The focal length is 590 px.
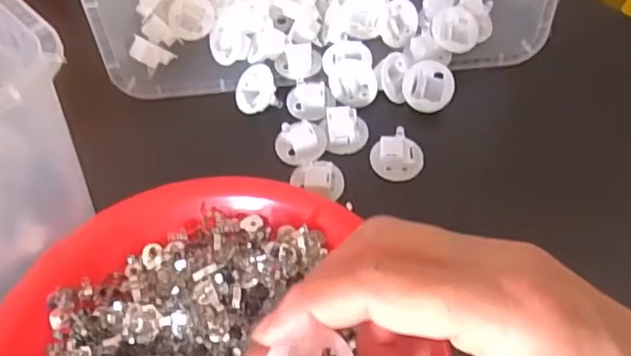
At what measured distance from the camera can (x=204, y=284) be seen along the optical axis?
30.8cm

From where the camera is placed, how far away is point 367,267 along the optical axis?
0.179 m

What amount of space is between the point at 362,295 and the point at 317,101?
0.238m

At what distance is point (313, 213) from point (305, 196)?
11mm

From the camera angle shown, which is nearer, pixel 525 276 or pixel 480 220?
pixel 525 276

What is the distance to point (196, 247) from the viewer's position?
333mm

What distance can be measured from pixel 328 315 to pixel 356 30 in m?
0.267

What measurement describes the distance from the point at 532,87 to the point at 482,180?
3.68 inches

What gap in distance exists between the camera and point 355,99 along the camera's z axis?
39.9 centimetres

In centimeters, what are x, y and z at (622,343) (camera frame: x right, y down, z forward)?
(8.8, 4.8, 16.9)

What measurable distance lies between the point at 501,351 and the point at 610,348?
0.102 feet

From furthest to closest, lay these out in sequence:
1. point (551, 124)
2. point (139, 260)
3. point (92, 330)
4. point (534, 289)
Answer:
point (551, 124) > point (139, 260) > point (92, 330) > point (534, 289)

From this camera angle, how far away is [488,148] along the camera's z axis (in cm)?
53.7

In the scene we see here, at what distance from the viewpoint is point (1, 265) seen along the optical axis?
332 mm

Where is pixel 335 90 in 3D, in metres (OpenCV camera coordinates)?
(0.014, -0.059, 0.399)

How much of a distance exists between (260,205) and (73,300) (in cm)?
11.4

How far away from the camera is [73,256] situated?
0.326 metres

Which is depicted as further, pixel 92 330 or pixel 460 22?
pixel 460 22

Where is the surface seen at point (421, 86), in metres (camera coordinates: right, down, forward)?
(0.071, -0.061, 0.393)

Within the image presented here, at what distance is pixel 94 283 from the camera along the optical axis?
0.324 metres

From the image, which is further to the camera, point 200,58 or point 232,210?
point 200,58

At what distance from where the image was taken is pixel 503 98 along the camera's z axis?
1.715 feet

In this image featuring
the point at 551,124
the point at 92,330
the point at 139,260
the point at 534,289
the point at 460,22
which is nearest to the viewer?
the point at 534,289
